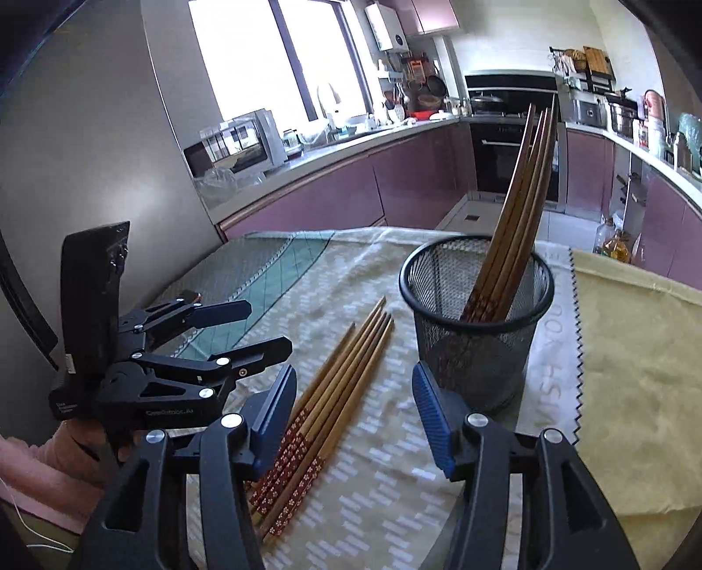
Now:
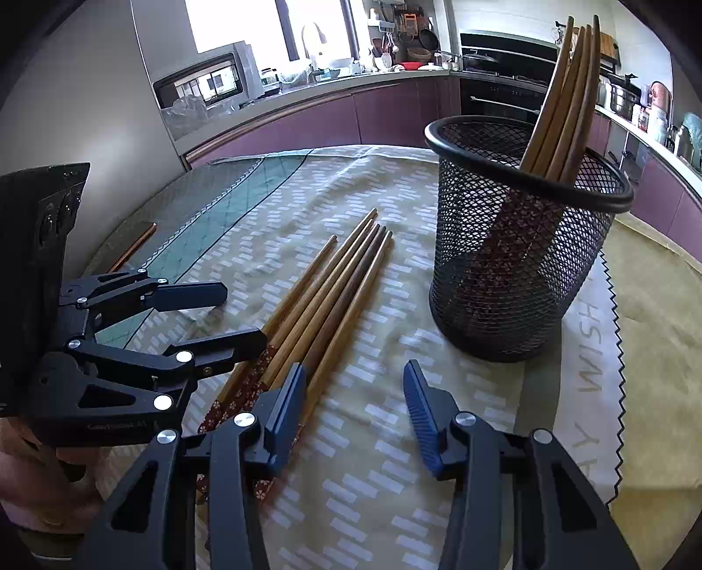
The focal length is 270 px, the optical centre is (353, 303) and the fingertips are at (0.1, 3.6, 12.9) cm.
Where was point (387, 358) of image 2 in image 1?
[386, 416]
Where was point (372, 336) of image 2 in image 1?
[376, 402]
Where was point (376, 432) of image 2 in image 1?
[375, 466]
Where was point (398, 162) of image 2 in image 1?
[405, 247]
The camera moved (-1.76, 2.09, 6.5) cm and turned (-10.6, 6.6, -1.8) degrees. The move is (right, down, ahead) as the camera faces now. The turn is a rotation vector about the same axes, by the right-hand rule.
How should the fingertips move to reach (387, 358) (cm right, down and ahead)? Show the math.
Same point in image 1: (386, 416)
Lens distortion: small
Without the rotation = (386, 416) rotated by (10.6, -6.6, 1.8) degrees = (351, 361)
Disparity in x = 351 - 387 = -36 px
Pixels from centre = 351 - 353 = -2 px
Depth = (focal length · move right - pixels from centre · move ahead) / disparity = (270 · (-1.76) - (-2) · 6.5) / (-36) = (-475.2 - (-13)) / (-36) = -462.2 / (-36) = 12.8 cm
Right of the camera = (x - centre x) · depth / focal length = (387 - 353) · 12.8 / 270 = 1.6 cm
Down from the camera = (y - centre y) · depth / focal length = (358 - 303) · 12.8 / 270 = 2.6 cm
From the fingertips = (right, down, depth) - fingertips = (1.6, 2.6, 12.8) - (0.1, 3.6, 12.9) = (1.5, -1.0, -0.1) cm
Between the fingers? maybe
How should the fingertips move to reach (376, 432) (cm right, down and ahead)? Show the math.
Same point in image 1: (375, 466)
Lens distortion: large, but it has little effect on this depth
Without the rotation = (375, 466) rotated by (10.6, -6.6, 1.8) degrees = (339, 404)
Disparity in x = 339 - 376 = -37 px
Pixels from centre = 339 - 353 = -14 px
Depth = (focal length · move right - pixels from centre · move ahead) / disparity = (270 · (-1.76) - (-14) · 6.5) / (-37) = (-475.2 - (-91)) / (-37) = -384.2 / (-37) = 10.4 cm
Right of the camera ≈ 1.0 cm
Down from the camera ≈ 5.4 cm
From the fingertips = (right, down, depth) - fingertips = (1.0, 5.4, 10.4) - (0.1, 3.6, 12.9) = (0.9, 1.8, -2.5) cm
Between the fingers? maybe
